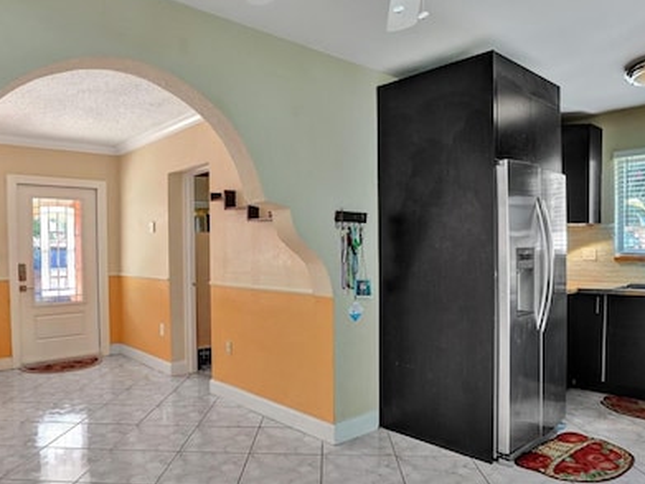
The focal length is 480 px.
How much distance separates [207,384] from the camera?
4.62 metres

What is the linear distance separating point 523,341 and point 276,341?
1.74 meters

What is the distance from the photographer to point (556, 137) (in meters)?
3.59

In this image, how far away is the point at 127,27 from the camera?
2271mm

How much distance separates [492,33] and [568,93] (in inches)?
63.8

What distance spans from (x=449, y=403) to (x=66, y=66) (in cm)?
287

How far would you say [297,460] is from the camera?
9.65 ft

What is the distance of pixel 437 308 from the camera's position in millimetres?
3170

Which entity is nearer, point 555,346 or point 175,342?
point 555,346

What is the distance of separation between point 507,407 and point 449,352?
449mm

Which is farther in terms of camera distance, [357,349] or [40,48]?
[357,349]

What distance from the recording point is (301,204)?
3.03 meters

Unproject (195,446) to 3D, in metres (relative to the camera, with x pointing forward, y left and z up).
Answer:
(3.10, 0.86, -1.38)

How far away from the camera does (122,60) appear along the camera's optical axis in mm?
2256

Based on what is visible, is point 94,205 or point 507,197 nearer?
point 507,197

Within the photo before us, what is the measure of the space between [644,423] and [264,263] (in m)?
3.07

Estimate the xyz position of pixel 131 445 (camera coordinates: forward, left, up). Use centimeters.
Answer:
(311, 130, -138)

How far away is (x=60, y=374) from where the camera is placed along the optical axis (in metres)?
4.89

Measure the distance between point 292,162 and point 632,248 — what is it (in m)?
3.56

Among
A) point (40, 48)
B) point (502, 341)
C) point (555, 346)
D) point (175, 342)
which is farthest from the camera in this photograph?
point (175, 342)

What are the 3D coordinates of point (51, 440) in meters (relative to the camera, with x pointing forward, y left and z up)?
(3.17, 1.90, -1.39)

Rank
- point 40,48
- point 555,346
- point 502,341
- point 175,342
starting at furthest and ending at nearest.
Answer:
point 175,342
point 555,346
point 502,341
point 40,48

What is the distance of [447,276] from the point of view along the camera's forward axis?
3.13 meters
